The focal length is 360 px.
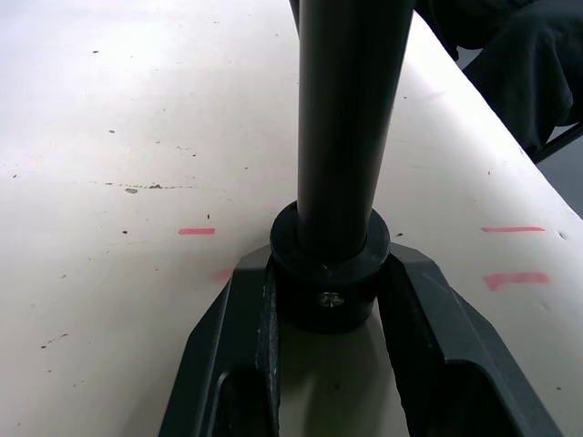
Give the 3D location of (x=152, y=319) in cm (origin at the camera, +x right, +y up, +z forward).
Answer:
(-3.6, -2.6, 9.4)

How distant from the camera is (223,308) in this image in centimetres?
6.8

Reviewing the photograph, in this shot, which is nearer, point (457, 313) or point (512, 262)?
point (457, 313)

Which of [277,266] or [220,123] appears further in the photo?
[220,123]

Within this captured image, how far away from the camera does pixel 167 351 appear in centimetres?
8.8

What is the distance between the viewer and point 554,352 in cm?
9.1

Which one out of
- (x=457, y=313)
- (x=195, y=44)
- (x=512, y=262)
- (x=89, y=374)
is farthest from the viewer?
(x=195, y=44)

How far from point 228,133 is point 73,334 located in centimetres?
9.5

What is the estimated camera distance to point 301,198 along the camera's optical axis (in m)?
0.073

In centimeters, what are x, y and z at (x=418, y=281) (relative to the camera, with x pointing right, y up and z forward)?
(2.5, -1.2, 7.0)

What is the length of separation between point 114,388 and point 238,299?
0.041m

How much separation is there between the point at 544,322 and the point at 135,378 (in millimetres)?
108

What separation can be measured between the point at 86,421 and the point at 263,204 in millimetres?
76

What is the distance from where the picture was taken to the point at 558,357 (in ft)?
0.298

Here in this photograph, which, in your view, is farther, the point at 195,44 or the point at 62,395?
the point at 195,44

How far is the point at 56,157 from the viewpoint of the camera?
13.8 centimetres

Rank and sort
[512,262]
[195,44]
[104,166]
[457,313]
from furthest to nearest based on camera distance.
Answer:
[195,44]
[104,166]
[512,262]
[457,313]

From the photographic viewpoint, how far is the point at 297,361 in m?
0.087

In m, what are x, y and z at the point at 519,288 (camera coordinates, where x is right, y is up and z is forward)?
(0.067, -0.020, 0.105)

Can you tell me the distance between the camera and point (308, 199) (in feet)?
0.232

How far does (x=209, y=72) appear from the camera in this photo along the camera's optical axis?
0.619 ft

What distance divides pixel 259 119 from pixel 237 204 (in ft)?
0.177
